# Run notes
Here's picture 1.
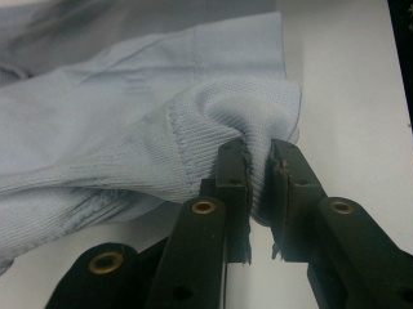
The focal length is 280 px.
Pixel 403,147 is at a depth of 17.9 cm.
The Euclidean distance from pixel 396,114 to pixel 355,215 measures 16.3 cm.
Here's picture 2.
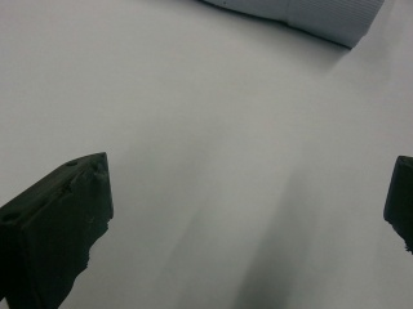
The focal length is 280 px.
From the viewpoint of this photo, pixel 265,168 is 15.8 cm away.
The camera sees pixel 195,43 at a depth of 20.6 cm.
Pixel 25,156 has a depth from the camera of 15.9 cm.
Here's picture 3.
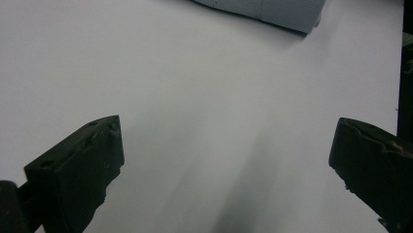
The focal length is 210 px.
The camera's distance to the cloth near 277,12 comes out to 21.4 cm.
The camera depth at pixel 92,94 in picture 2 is 18.0 cm.
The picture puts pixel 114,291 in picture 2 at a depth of 12.7 cm.
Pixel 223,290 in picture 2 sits 12.8 cm from the camera.
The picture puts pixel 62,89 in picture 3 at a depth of 17.0 cm.
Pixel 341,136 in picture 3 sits 8.1 cm from the camera.
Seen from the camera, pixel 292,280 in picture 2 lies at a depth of 13.0 cm.
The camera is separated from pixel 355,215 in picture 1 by 6.6 cm.
